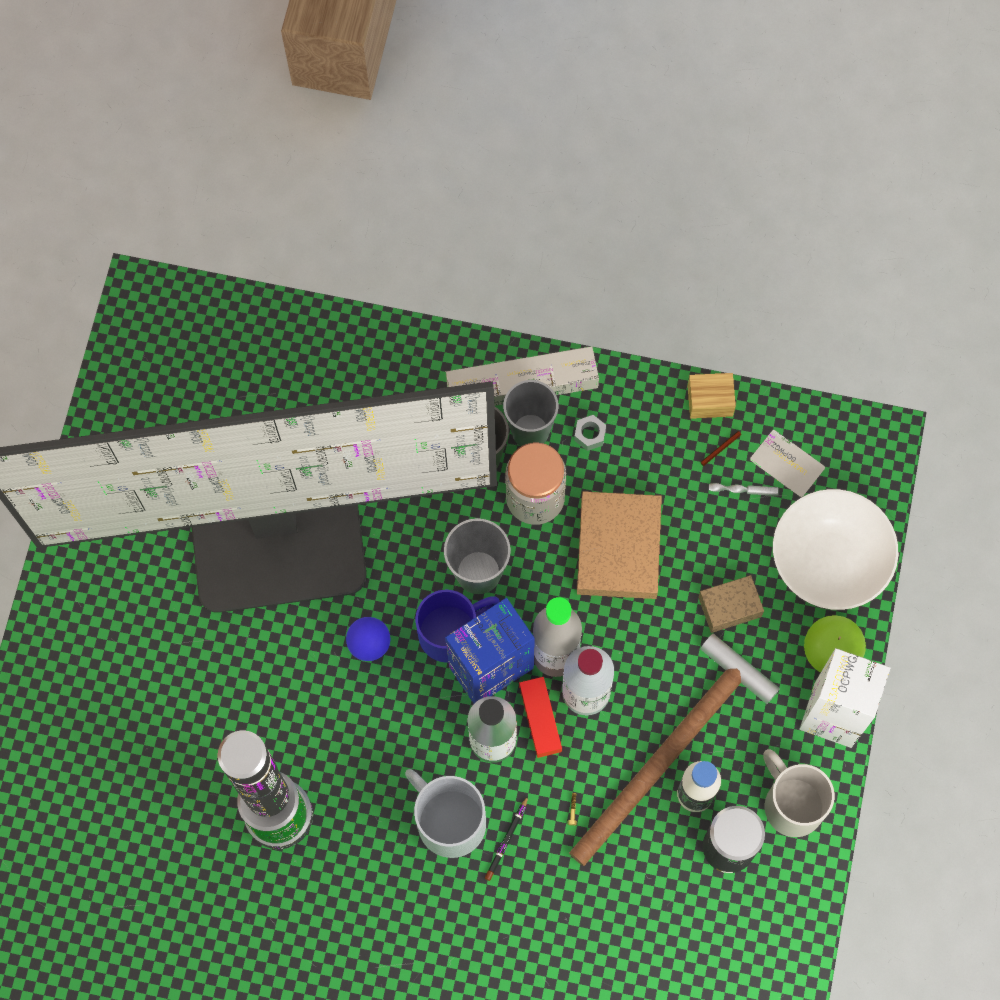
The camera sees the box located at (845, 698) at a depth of 8.6 ft.
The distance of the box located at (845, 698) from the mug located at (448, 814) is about 1.7 ft.
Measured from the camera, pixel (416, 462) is 8.7 ft away.
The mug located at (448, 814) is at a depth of 9.1 ft.
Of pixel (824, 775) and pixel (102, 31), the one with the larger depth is pixel (102, 31).
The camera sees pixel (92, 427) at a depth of 9.6 ft.
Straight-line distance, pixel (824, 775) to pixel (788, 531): 1.1 ft.
